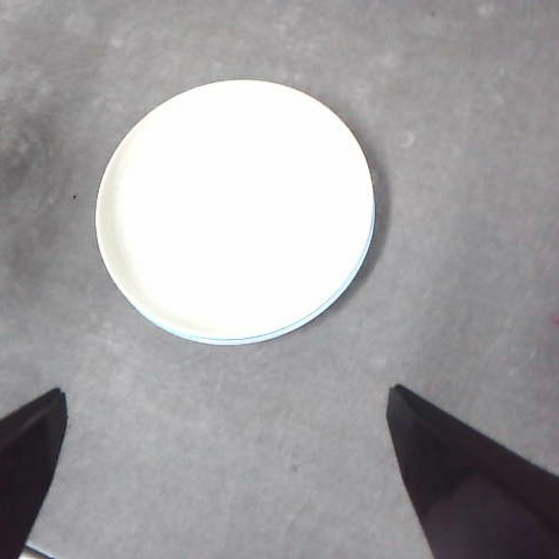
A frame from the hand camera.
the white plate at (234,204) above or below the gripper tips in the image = above
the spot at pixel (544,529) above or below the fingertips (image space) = below
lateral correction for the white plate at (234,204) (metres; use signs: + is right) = 0.006
